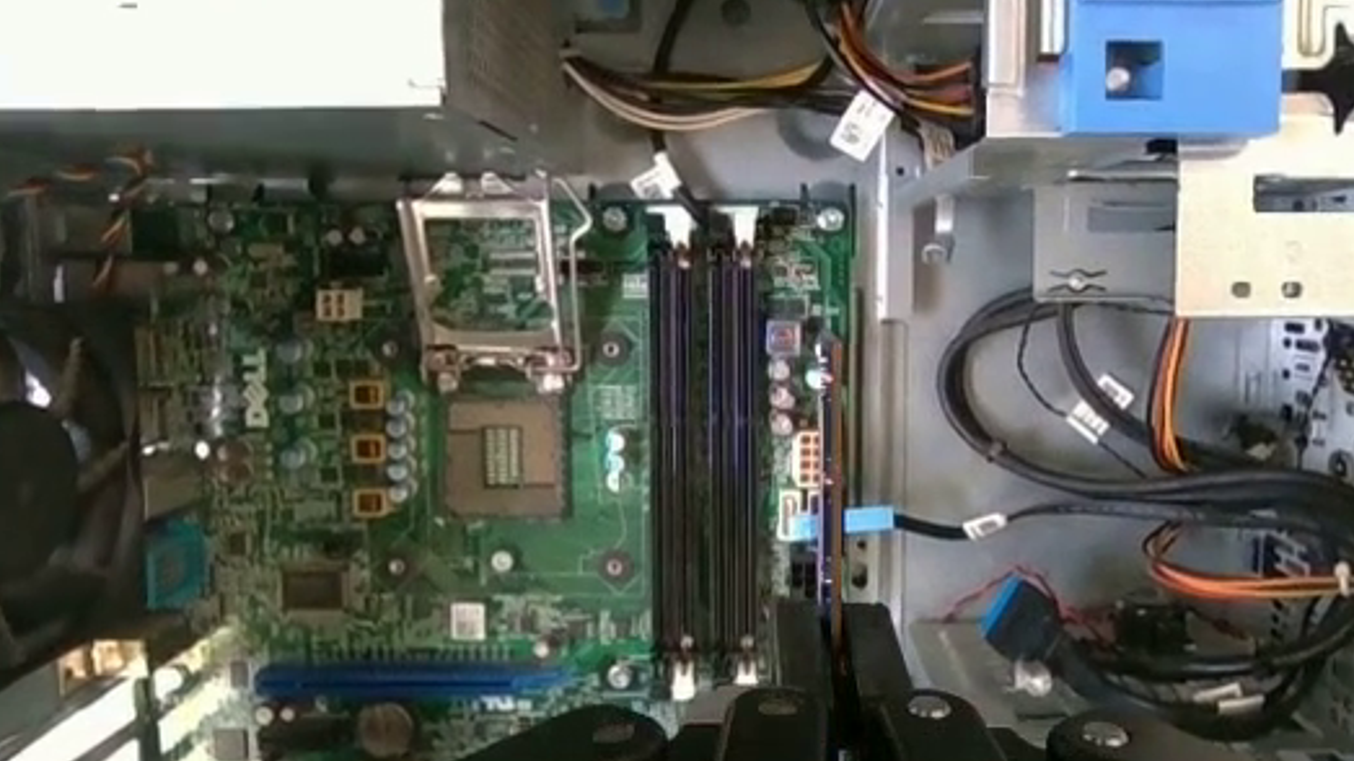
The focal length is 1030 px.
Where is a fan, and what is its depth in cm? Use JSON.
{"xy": [37, 506], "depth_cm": 25.7}
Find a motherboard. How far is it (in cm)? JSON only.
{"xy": [503, 436], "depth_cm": 34.7}
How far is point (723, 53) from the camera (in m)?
0.347
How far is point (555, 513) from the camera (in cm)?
34.7
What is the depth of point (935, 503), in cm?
36.7
